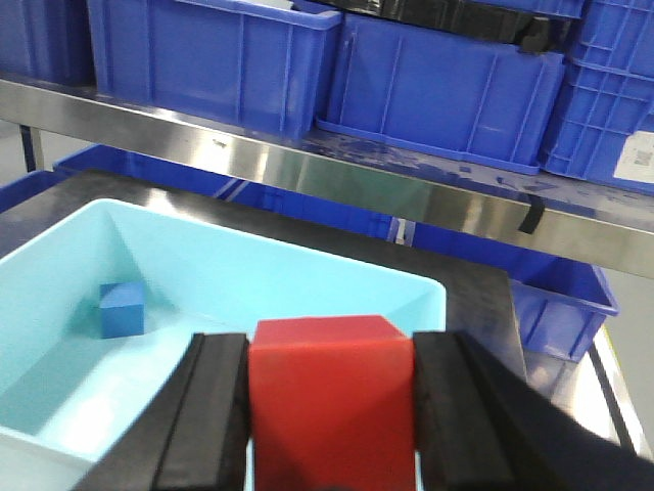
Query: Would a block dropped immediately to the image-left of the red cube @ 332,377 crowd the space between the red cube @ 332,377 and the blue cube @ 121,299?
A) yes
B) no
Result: A) yes
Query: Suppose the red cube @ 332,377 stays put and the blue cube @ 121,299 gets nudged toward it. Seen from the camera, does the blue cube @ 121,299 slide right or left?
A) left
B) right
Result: B) right
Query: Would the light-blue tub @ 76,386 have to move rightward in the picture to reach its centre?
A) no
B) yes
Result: B) yes
